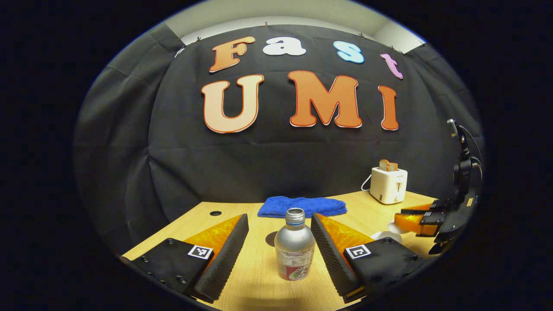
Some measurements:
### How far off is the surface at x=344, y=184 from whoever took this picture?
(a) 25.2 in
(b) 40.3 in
a

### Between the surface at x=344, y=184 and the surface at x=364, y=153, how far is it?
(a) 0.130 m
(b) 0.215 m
b

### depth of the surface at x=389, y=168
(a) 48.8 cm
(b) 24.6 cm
a

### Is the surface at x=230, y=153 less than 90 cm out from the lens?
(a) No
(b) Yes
b

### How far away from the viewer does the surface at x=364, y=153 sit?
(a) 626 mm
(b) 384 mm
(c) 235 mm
a

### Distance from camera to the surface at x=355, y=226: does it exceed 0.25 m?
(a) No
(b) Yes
b

